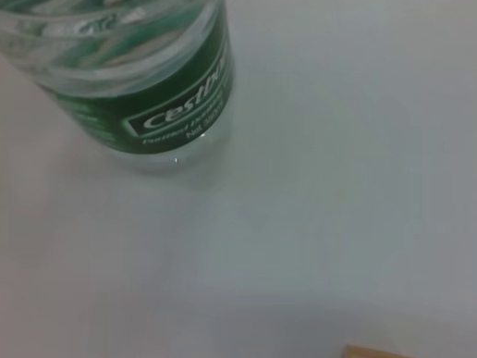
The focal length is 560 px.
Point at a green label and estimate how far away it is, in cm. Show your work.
Pixel: (156, 119)
Endpoints: (85, 130), (233, 64)
Span in the image = sqrt((233 - 85)**2 + (130 - 64)**2) = 162 px
Real span ~ 5.1 cm
Distance from the camera = focal length * real span / span in the image = 560 * 5.1 / 162 = 17.6 cm
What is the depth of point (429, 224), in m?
0.205
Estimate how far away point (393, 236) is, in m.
0.205
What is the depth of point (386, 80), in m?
0.221
